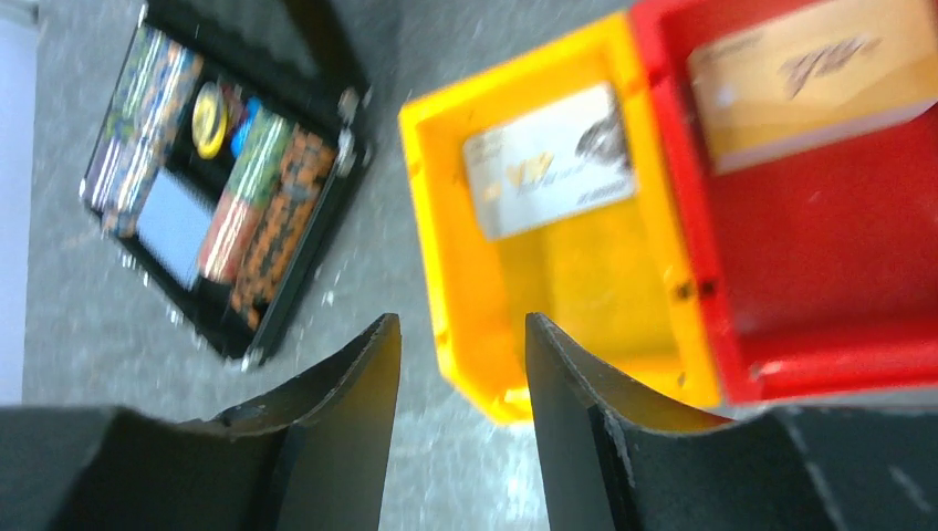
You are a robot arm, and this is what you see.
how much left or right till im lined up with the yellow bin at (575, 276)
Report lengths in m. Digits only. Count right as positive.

+0.066

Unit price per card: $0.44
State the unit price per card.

$0.44

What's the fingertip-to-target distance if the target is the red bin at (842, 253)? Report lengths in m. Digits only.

0.197

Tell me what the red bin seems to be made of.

It seems to be made of plastic.

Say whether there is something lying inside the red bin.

Yes, a tan, box-like item with dark writing is inside it.

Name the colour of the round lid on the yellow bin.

The yellow bin has no lid; it's open.

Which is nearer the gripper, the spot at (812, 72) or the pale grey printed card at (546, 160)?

pale grey printed card

